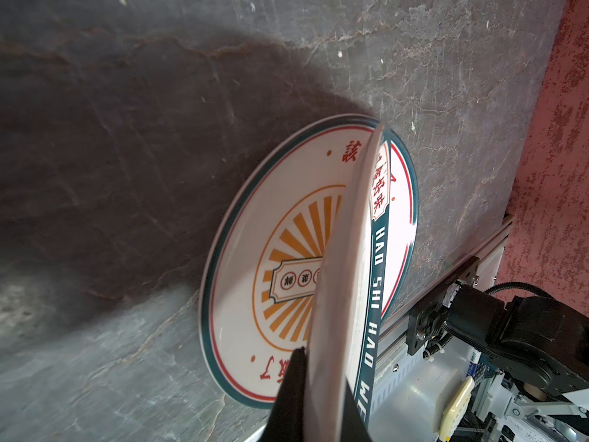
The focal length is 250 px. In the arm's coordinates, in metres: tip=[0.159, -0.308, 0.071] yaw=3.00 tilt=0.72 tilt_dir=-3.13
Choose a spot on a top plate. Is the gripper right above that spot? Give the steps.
Top plate: pixel (271, 241)
Where the gripper would land: (247, 288)
Gap right in the picture ≈ 0.016 m
Gap up in the picture ≈ 0.021 m
Picture right, in the arm's axes = (cos(yaw), sin(yaw)) = (cos(3.00), sin(3.00)) = (-0.990, 0.141)
Picture up, in the arm's axes = (-sin(yaw), cos(yaw)) = (-0.141, -0.990)
Move = gap right × picture right + gap up × picture up = 0.016 × (-0.990, 0.141) + 0.021 × (-0.141, -0.990) = (-0.019, -0.019) m
New position = tip + move = (0.159, -0.308) + (-0.019, -0.019) = (0.140, -0.327) m
Length of the move = √((-0.019)² + (-0.019)²) = 0.027 m
Lined up (within 0.02 m)? 0.027 ≥ 0.02, so no
